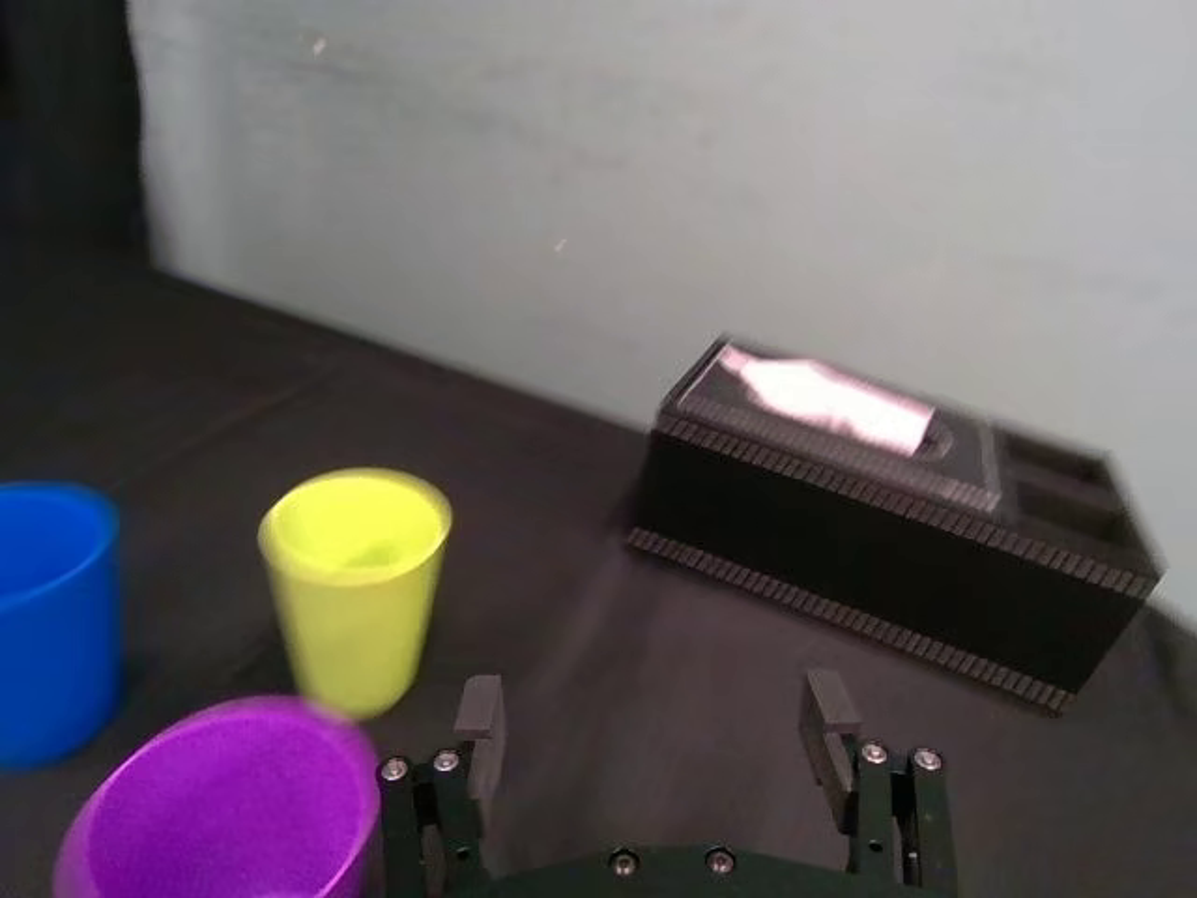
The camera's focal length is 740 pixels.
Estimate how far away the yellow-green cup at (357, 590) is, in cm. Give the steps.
True size ~ 6.0 cm
Endpoints: (267, 571), (432, 607)
Size in the image = sqrt((432 - 267)**2 + (607 - 571)**2) = 169 px
Distance = focal length * true size / size in the image = 740 * 6.0 / 169 = 26.3 cm
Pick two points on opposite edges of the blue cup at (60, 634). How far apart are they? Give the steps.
True size ~ 9.6 cm
Endpoints: (60, 485), (60, 756)
Size in the image = 756 - 485 = 271 px
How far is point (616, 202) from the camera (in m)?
0.761
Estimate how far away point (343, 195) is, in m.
0.875
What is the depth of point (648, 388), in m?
0.836
